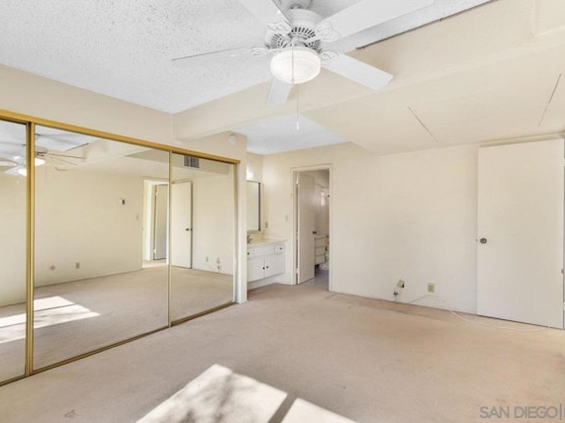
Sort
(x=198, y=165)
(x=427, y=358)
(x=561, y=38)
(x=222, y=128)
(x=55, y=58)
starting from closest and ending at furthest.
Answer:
(x=561, y=38)
(x=55, y=58)
(x=427, y=358)
(x=222, y=128)
(x=198, y=165)

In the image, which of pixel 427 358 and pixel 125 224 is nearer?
pixel 427 358

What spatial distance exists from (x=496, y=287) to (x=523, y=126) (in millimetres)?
1851

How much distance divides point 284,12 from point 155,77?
1581 millimetres

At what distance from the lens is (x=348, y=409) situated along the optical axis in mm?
1826

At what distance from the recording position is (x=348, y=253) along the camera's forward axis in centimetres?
456

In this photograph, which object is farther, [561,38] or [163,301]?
[163,301]

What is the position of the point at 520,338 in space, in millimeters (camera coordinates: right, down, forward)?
(2398, 1279, 2855)

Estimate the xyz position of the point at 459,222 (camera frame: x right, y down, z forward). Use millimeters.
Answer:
(2325, 150, 3726)

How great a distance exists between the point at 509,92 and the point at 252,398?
2.86m

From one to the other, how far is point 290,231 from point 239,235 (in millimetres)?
1349

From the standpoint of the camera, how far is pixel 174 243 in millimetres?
3472

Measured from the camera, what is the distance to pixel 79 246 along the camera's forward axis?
2874 mm

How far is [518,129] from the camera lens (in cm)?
307

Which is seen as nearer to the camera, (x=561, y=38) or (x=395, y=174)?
(x=561, y=38)

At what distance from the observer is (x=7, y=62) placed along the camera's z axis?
212 centimetres

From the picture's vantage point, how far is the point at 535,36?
1.44 metres

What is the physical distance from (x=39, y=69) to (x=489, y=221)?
4.75 metres

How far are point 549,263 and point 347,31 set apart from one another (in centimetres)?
354

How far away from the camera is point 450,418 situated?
5.74 feet

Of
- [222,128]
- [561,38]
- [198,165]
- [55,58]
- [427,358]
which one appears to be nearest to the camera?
[561,38]

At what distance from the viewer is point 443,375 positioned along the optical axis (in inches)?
87.2

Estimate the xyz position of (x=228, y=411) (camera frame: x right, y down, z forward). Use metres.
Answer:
(-0.35, 1.29, 1.83)
